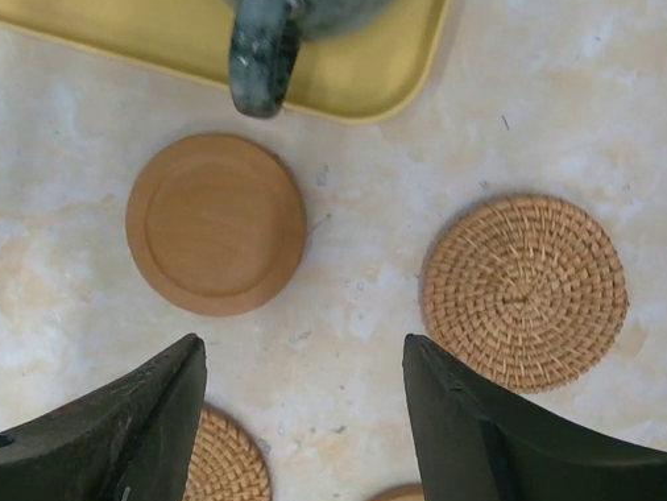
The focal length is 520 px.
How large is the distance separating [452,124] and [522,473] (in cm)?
20.9

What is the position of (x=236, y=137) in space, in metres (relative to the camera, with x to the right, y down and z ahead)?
(-0.047, -0.054, 0.251)

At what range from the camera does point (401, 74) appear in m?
0.249

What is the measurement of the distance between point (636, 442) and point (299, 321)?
0.185 metres

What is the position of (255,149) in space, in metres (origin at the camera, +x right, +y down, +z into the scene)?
(-0.038, -0.048, 0.250)

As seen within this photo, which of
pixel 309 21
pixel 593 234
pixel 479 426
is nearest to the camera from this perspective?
pixel 479 426

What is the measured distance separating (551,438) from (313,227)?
191 mm

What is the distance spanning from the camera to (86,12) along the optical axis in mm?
249

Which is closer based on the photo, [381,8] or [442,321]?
[381,8]

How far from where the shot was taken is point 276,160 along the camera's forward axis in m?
0.251

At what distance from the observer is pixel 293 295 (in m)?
0.262

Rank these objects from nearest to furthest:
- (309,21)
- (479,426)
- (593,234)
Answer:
(479,426), (309,21), (593,234)

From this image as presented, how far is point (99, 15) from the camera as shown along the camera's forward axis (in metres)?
0.249

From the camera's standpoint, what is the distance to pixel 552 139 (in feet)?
0.828

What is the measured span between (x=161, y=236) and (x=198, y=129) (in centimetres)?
5.6

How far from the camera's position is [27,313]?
0.873 feet

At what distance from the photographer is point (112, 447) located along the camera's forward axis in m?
0.076

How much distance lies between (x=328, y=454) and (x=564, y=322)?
0.138 meters

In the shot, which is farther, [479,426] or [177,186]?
[177,186]

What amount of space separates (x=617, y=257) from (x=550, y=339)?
0.165 ft

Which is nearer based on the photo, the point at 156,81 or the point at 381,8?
the point at 381,8

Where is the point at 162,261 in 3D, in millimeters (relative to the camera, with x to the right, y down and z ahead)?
(-86, 6, 257)

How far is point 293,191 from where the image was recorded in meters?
0.251
